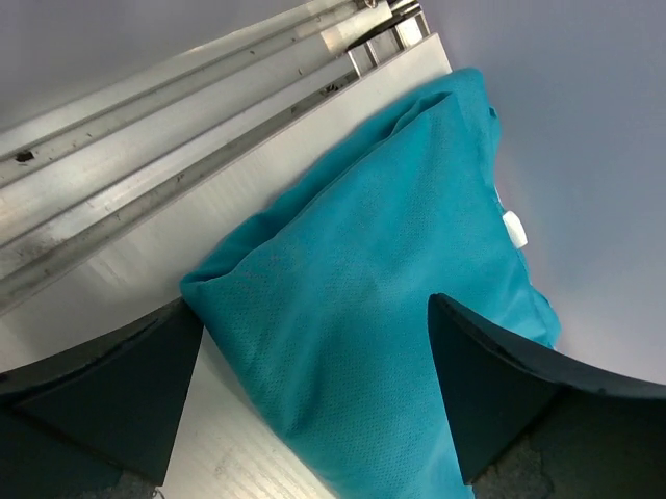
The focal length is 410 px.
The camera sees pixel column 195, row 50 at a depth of 17.3 cm.
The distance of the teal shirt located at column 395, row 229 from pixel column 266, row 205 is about 6.2 cm.
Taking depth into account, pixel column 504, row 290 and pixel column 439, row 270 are 5.9 cm apart.
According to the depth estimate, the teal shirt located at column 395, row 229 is 19.7 cm from the camera.
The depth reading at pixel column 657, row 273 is 25.8 cm.
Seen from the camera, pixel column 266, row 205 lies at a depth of 18.6 cm.
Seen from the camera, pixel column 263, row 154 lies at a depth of 18.5 cm.
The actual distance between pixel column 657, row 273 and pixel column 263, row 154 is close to 25.7 cm.
